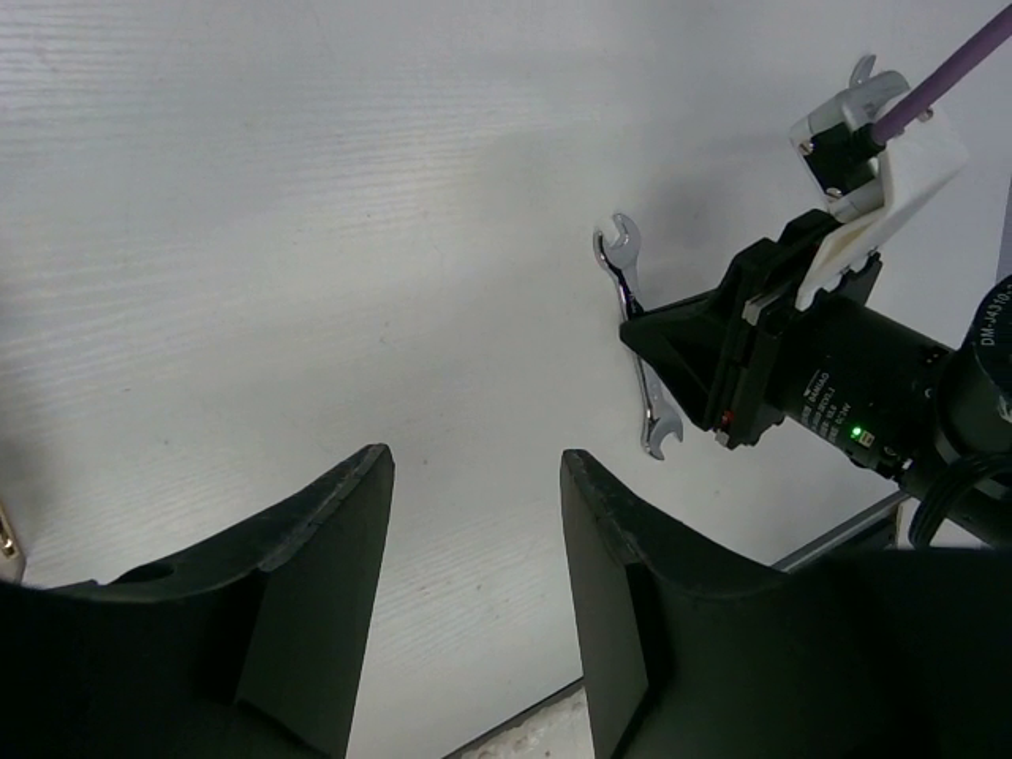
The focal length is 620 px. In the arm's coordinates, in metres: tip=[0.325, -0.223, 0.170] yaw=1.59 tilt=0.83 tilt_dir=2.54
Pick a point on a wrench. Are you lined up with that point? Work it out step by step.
Wrench: at (617, 256)
Going straight down, the gripper lands at: (307, 360)
Gap right in the image ≈ 0.172 m
Gap up in the image ≈ 0.044 m
Image right, in the arm's axes = (cos(yaw), sin(yaw)) = (cos(1.59), sin(1.59)) = (-0.019, 1.000)
Image up, in the arm's axes = (-sin(yaw), cos(yaw)) = (-1.000, -0.019)
Move = gap right × image right + gap up × image up = 0.172 × (-0.019, 1.000) + 0.044 × (-1.000, -0.019) = (-0.047, 0.171) m
Target = tip + move = (0.325, -0.223) + (-0.047, 0.171) = (0.278, -0.052) m
Distance to move = √((-0.047)² + 0.171²) = 0.177 m
Lined up (within 0.02 m)? 0.177 ≥ 0.02, so no
